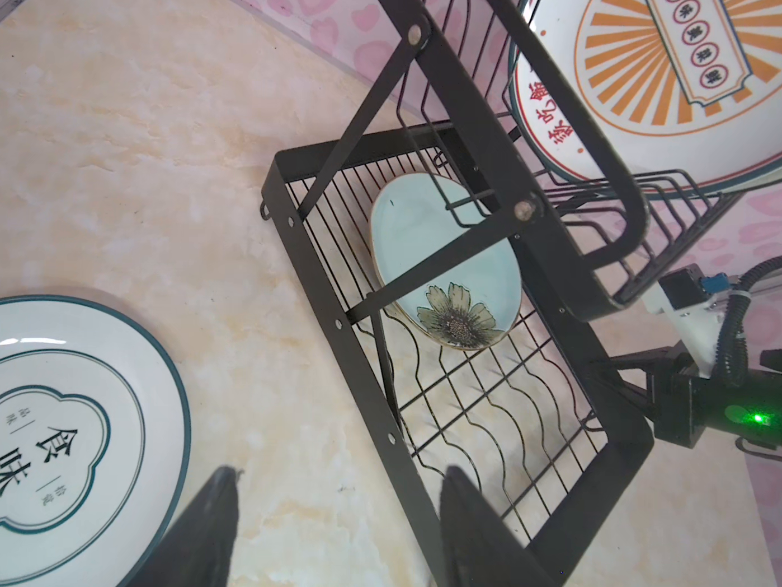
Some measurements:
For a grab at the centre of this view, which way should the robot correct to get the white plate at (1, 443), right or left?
Left
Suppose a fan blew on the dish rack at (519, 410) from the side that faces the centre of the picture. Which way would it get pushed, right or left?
Right
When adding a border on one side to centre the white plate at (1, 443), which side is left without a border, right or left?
Right
